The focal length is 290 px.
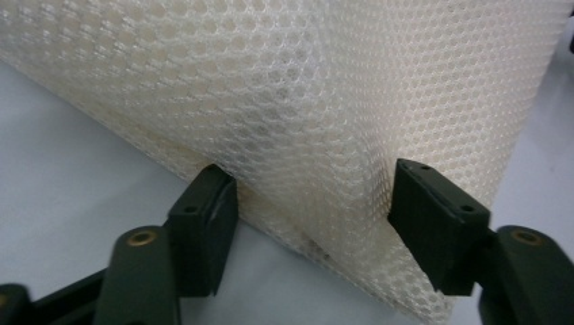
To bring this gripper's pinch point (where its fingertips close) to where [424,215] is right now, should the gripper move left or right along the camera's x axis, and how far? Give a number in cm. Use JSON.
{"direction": "right", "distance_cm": 2.8}

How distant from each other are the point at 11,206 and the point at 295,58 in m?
0.114

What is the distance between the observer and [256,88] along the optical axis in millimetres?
74

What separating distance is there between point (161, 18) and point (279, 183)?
0.171 feet

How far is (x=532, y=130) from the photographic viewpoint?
0.622ft

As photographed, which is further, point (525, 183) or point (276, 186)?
point (525, 183)

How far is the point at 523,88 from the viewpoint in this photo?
14.8cm

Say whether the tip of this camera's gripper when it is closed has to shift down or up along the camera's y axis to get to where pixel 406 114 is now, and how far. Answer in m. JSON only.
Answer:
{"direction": "up", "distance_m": 0.028}

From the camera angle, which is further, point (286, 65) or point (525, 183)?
point (525, 183)

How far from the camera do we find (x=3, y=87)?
0.391ft

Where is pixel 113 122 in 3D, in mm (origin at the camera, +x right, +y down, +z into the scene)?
(-59, -14, 99)

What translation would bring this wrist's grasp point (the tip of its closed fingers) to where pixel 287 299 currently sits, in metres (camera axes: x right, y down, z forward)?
(-0.009, 0.047, 0.002)

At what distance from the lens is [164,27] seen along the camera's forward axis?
0.068 meters

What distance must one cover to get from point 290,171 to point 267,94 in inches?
0.92

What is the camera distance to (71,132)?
111mm

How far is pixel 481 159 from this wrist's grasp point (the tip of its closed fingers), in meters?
0.080

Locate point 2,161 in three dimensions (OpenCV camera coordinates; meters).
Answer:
(-0.106, 0.000, 0.109)

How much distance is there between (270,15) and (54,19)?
0.168 feet

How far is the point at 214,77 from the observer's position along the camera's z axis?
0.236ft

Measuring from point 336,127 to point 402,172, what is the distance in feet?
0.095

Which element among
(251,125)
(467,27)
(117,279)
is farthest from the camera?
(467,27)

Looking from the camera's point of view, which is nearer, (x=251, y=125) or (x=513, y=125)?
(x=251, y=125)

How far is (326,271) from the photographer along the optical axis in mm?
104

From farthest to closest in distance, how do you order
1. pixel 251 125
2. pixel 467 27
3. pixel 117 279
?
pixel 467 27 > pixel 251 125 > pixel 117 279

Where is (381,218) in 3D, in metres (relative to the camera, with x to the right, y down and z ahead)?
(0.031, 0.019, 0.097)

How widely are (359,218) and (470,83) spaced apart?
0.089 m

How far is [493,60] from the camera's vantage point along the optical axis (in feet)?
0.437
